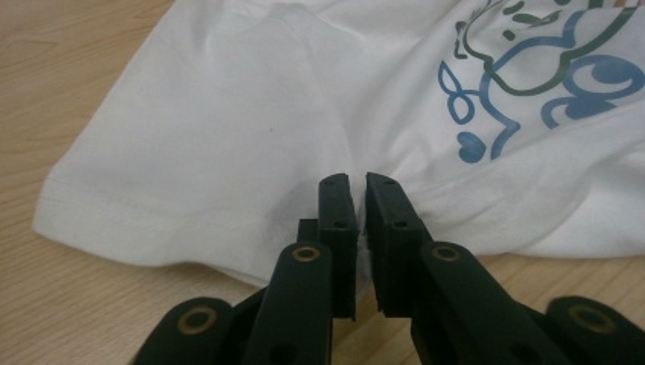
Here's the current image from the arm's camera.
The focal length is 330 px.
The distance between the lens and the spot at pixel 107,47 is 15.7 cm.
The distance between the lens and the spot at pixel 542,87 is 13.2 cm.
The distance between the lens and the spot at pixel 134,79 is 12.8 cm.
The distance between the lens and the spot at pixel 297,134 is 11.5 cm.
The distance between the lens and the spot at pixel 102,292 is 10.8 cm.
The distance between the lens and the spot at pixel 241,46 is 14.4 cm.
